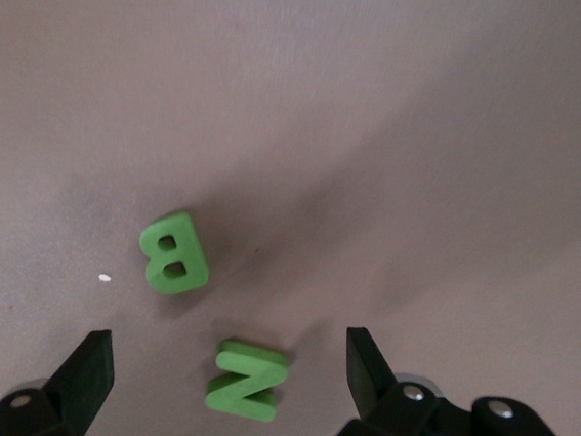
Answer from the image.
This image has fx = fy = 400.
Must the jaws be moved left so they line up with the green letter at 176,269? yes
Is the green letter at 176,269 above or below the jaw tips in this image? above
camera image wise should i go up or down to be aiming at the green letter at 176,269 up
